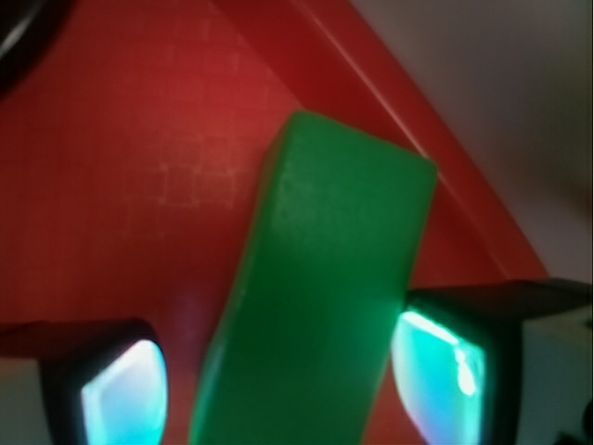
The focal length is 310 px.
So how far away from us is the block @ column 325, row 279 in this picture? 7.0 cm or so.
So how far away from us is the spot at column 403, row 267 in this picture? 7.3 cm or so.
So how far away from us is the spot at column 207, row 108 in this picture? 8.7 cm or so.
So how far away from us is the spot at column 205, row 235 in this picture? 8.7 cm or so.
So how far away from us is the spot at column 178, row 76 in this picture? 8.6 cm or so.
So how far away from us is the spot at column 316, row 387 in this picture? 7.0 cm or so.
